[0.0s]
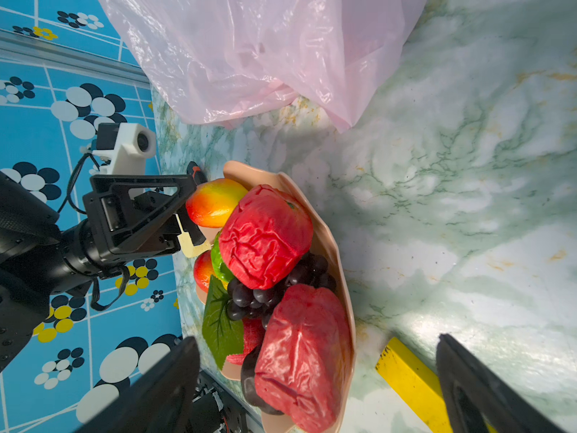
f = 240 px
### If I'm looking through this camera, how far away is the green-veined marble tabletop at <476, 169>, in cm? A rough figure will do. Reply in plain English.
I'd estimate 14 cm.

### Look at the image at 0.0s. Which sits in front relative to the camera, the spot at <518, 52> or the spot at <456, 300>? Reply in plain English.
Should be the spot at <518, 52>.

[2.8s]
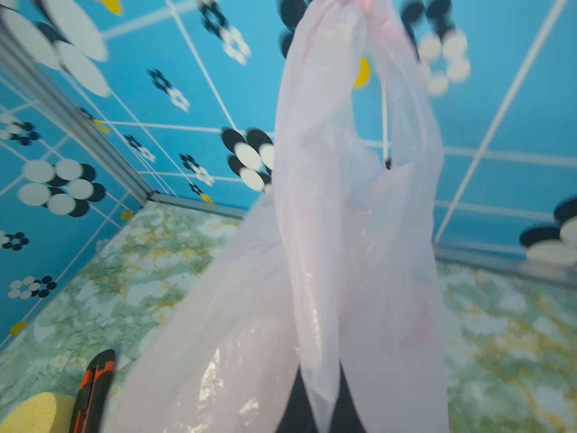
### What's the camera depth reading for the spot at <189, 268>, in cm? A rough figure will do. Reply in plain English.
It's roughly 51 cm from the lens.

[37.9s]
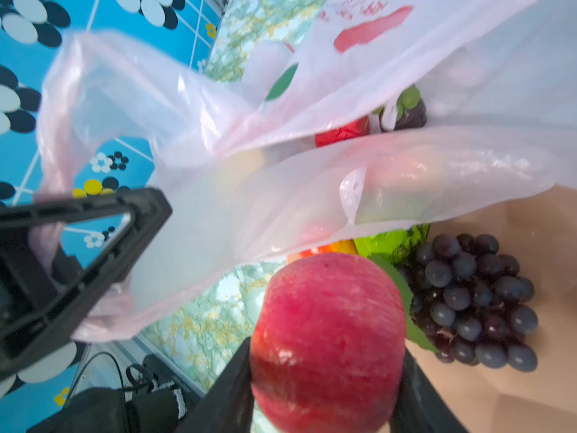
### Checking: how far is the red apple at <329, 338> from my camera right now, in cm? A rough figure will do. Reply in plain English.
About 7 cm from the camera.

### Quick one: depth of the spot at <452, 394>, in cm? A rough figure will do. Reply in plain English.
Maybe 18 cm.

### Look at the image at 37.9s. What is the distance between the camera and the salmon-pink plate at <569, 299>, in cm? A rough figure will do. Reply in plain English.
Depth: 15 cm.

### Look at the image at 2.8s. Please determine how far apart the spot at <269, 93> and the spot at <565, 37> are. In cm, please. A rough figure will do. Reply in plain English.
Around 30 cm, point to point.

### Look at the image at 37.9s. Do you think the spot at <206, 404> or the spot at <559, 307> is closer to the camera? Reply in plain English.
The spot at <206, 404> is closer to the camera.

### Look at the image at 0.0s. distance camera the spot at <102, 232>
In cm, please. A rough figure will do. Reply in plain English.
Around 22 cm.

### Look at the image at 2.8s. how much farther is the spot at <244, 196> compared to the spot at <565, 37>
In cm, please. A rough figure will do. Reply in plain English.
by 39 cm

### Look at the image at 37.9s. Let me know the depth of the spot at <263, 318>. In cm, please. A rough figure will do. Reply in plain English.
Roughly 8 cm from the viewpoint.

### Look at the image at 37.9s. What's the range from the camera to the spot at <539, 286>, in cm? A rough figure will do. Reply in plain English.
16 cm.

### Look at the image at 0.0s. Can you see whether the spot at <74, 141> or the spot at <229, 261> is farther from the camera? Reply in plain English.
The spot at <74, 141> lies farther out.

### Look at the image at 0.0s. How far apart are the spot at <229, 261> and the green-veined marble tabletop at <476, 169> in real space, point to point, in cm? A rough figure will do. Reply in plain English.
Around 18 cm.

